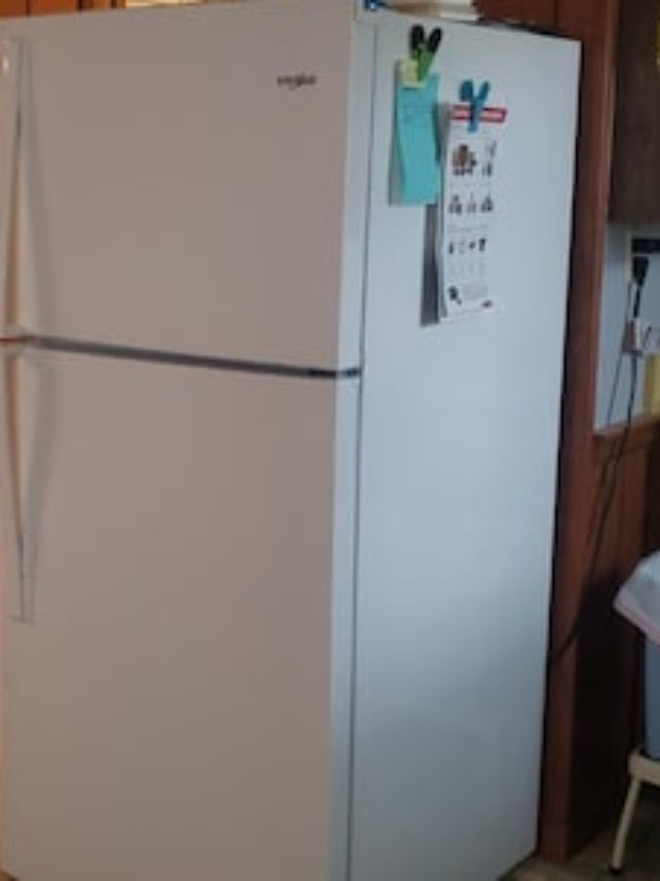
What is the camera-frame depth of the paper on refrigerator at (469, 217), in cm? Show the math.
Edges: (475, 79), (459, 319)
True size across the line of sight ≈ 37.5 cm
Size in pixels = sqrt((475 - 459)^2 + (319 - 79)^2) = 241 px
Focal length ≈ 1390 px
Depth = focal length * true size / size in pixels = 1390 * 37.5 / 241 = 216.3 cm
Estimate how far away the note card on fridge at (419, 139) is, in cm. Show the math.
Edges: (407, 74), (407, 206)
True size across the line of sight ≈ 19.3 cm
Size in pixels = 206 - 74 = 132 px
Depth = focal length * true size / size in pixels = 1390 * 19.3 / 132 = 203.2 cm
